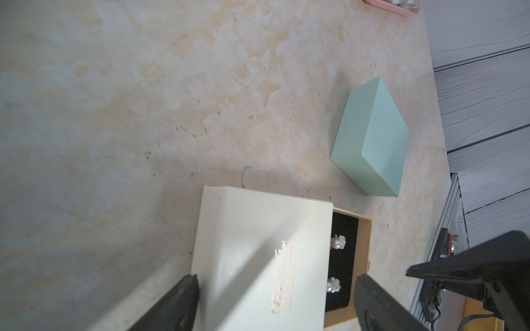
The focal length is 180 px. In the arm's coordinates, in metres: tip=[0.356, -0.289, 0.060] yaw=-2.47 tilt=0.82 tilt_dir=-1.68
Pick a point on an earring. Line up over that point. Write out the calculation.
Earring: pixel (337, 244)
Spot straight below the gripper: (266, 276)
Gap right in the picture: about 0.088 m
Gap up in the picture: about -0.001 m
Picture right, in the arm's axes = (cos(yaw), sin(yaw)) = (cos(-2.47), sin(-2.47)) = (-0.783, -0.622)
Picture up, in the arm's axes = (-sin(yaw), cos(yaw)) = (0.622, -0.783)
Move = gap right * picture right + gap up * picture up = 0.088 * (-0.783, -0.622) + (-0.001) * (0.622, -0.783) = (-0.070, -0.054) m
Target = tip + move = (0.356, -0.289) + (-0.070, -0.054) = (0.286, -0.343) m
Length of the move = sqrt((-0.070)^2 + (-0.054)^2) = 0.088 m
Already lined up (within 0.02 m)? 0.088 >= 0.02, so no
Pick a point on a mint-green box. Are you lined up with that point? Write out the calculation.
Mint-green box: pixel (368, 153)
Spot straight below the gripper: (266, 276)
Gap right in the picture: about 0.123 m
Gap up in the picture: about 0.076 m
Picture right, in the arm's axes = (cos(yaw), sin(yaw)) = (cos(-2.47), sin(-2.47)) = (-0.783, -0.622)
Picture up, in the arm's axes = (-sin(yaw), cos(yaw)) = (0.622, -0.783)
Move = gap right * picture right + gap up * picture up = 0.123 * (-0.783, -0.622) + 0.076 * (0.622, -0.783) = (-0.049, -0.136) m
Target = tip + move = (0.356, -0.289) + (-0.049, -0.136) = (0.307, -0.425) m
Length of the move = sqrt((-0.049)^2 + (-0.136)^2) = 0.145 m
Lined up (within 0.02 m)? 0.145 >= 0.02, so no
